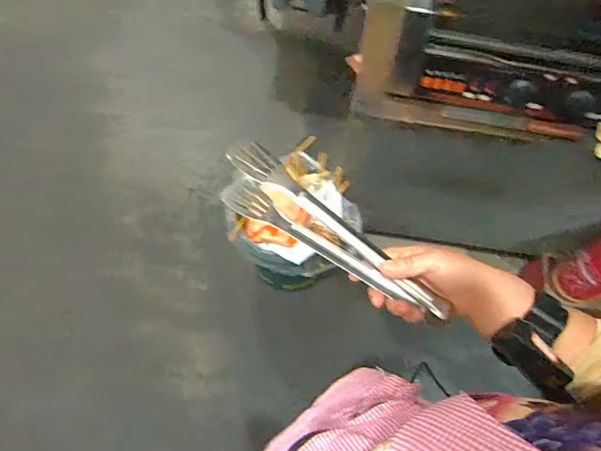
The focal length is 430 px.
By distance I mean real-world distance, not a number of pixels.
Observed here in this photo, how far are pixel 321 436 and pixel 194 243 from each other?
1275 millimetres

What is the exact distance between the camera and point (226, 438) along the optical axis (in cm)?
135.2

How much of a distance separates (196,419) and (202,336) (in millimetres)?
260

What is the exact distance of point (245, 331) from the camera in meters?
1.394

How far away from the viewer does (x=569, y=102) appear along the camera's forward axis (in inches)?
34.54

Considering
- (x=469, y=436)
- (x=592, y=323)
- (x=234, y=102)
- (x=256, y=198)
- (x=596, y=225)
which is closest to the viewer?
(x=469, y=436)

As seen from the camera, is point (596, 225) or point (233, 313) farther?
point (233, 313)

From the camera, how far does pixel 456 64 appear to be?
34.54 inches

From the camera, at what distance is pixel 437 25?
849 mm

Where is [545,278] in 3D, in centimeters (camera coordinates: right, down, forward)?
(79.0, 17.0, 134.3)

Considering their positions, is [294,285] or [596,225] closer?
[596,225]

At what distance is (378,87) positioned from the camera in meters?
1.051

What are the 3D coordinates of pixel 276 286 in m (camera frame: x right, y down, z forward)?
(-0.075, 0.196, 1.384)

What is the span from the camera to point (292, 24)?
6.928ft

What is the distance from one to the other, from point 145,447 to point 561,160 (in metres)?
1.485

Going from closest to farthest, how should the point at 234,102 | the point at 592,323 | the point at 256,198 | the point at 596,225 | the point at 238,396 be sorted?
1. the point at 592,323
2. the point at 256,198
3. the point at 596,225
4. the point at 238,396
5. the point at 234,102

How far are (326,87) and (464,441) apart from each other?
1917 mm

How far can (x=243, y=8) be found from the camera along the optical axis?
2312 mm

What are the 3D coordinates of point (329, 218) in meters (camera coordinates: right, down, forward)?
(0.031, -0.007, 0.452)

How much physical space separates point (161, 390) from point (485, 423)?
1.349 metres

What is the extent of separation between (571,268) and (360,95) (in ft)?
2.654

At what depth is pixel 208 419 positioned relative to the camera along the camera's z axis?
1.382 m

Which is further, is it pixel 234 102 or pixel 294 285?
pixel 234 102
